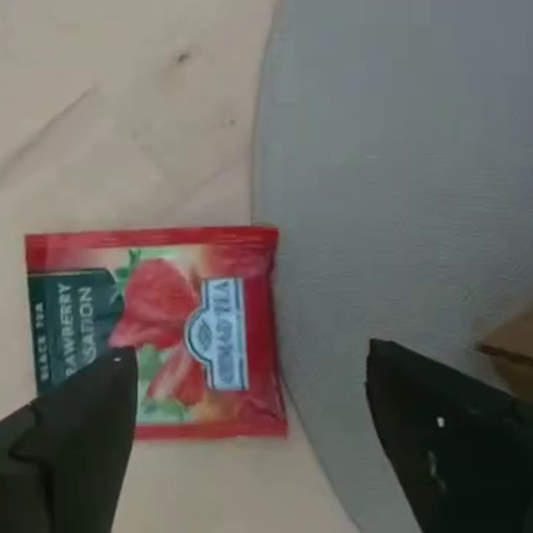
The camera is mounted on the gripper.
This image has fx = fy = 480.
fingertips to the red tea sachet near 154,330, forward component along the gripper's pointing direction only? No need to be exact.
3 centimetres.
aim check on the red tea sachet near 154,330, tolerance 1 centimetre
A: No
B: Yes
A
